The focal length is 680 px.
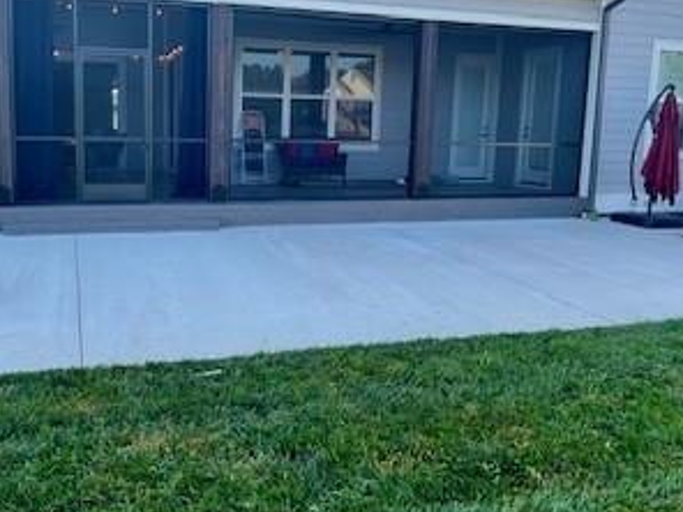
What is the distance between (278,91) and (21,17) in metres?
5.38

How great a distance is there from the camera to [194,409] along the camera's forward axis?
357cm

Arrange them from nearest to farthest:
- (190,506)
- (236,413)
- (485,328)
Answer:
(190,506) < (236,413) < (485,328)

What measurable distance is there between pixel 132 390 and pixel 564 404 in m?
2.40

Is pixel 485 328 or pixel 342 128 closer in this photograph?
pixel 485 328

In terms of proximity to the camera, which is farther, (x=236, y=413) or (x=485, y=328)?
(x=485, y=328)

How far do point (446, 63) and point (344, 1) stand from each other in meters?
4.93

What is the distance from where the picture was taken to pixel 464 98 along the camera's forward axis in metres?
14.2

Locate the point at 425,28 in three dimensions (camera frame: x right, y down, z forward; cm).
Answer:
(118, -339, 994)

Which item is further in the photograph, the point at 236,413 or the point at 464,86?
the point at 464,86

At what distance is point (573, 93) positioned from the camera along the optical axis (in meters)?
11.5

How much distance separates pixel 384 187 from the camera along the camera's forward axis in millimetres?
12606

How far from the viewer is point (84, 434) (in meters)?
3.18

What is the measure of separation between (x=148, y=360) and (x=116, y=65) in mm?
7389

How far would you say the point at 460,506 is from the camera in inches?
113

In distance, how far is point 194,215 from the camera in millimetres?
8867

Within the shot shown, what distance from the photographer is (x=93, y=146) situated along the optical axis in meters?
10.4

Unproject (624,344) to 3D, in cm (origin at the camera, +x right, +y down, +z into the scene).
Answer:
(195, 60, 515)

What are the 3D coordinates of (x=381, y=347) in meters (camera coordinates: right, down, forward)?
(0.24, 0.60, 4.79)

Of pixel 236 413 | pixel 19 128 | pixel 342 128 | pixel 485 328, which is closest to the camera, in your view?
pixel 236 413

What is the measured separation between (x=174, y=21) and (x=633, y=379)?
8.37 m

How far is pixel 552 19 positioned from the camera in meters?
10.7

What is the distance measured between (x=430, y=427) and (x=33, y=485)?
1.89 m
